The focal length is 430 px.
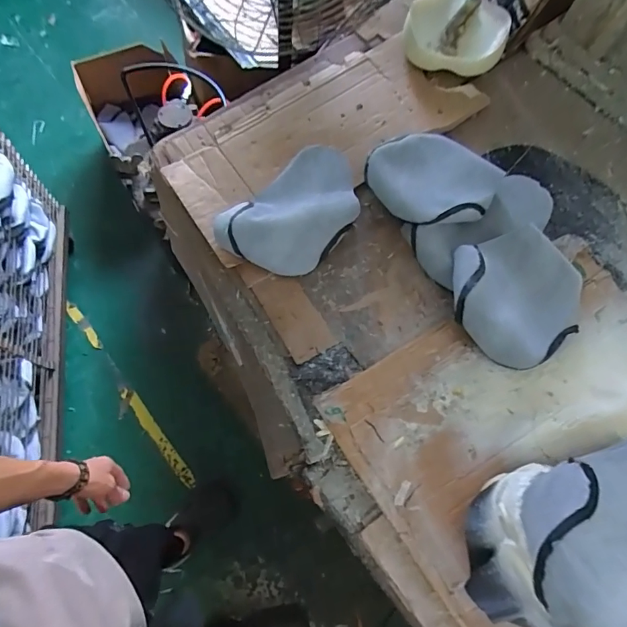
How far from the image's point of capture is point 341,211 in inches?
29.18

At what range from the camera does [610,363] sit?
0.715 meters

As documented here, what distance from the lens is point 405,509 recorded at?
2.061ft

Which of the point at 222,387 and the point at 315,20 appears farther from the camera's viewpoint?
the point at 222,387

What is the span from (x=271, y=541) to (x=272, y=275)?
2.950 feet

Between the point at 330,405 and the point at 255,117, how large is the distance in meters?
0.572

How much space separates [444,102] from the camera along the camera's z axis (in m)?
0.874

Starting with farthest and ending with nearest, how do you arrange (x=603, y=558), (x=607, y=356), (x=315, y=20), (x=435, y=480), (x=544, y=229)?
(x=315, y=20) > (x=544, y=229) > (x=607, y=356) > (x=435, y=480) > (x=603, y=558)

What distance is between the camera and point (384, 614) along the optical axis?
1.175 m

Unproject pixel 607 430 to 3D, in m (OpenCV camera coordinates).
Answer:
(0.447, 0.180, 0.677)

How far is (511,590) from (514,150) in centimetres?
74.2

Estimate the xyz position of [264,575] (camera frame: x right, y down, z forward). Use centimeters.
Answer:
(-14.7, 76.7, 123.1)

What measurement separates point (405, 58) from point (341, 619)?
1419 mm

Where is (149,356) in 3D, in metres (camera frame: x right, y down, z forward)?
(-0.576, 0.149, 1.460)

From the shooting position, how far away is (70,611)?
0.354m

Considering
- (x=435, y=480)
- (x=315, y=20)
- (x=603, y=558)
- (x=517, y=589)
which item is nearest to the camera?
(x=603, y=558)

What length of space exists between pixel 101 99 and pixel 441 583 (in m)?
2.027

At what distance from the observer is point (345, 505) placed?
66.2 centimetres

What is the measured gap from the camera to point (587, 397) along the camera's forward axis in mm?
693

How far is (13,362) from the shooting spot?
112.8 cm

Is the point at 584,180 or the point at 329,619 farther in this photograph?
the point at 329,619

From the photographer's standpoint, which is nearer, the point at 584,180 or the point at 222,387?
the point at 584,180

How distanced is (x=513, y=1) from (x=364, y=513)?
101.7 cm
